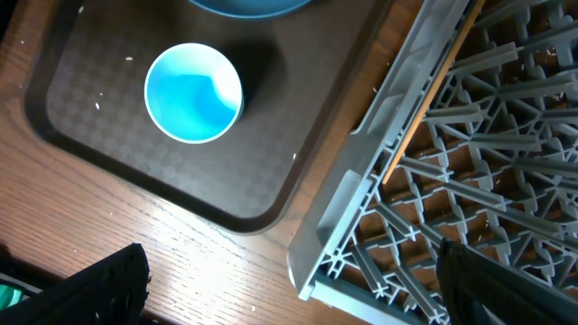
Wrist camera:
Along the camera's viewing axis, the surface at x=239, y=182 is 0.32 m out.
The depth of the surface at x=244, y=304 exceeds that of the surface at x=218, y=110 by 0.05 m.
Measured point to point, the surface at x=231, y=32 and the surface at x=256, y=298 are 0.30 m apart.
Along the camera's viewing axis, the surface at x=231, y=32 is 0.30 m out.
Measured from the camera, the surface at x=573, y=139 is 0.30 m away.
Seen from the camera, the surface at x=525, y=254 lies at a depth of 0.32 m.
